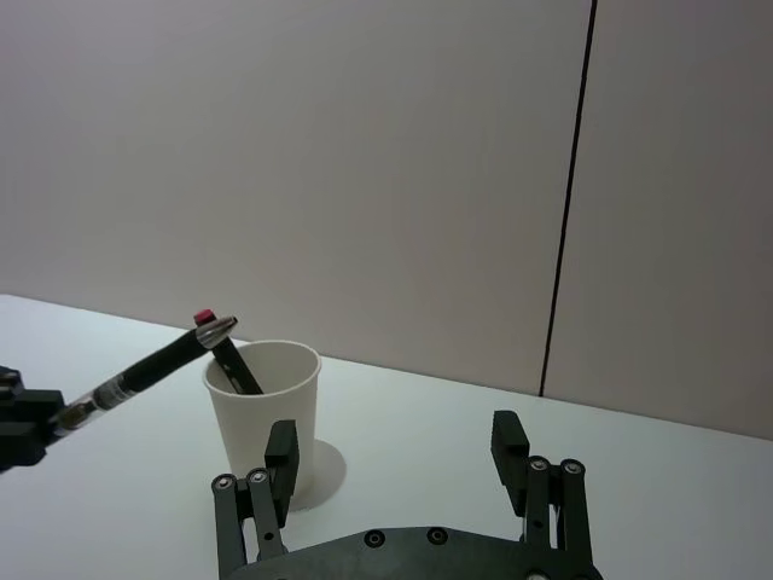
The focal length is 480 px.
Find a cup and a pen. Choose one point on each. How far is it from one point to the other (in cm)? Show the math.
Cup: pixel (285, 367), depth: about 39.5 cm
Pen: pixel (230, 359), depth: about 37.0 cm
Offset across the image: about 4.0 cm
Depth offset = 39.5 - 37.0 = 2.5 cm
Straight-line distance = sqrt(offset across the image^2 + depth offset^2) = sqrt(4.0^2 + 2.5^2) = 4.7 cm
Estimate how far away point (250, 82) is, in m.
0.52
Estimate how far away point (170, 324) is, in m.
0.69
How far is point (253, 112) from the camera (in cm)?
53.0
